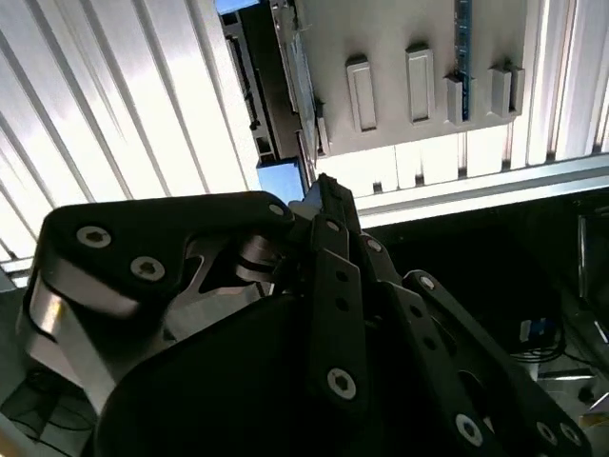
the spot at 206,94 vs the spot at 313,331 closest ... spot at 313,331
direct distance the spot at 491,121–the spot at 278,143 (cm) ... 22
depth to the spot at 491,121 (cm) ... 31
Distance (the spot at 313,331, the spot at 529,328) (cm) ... 128
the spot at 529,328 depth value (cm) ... 112
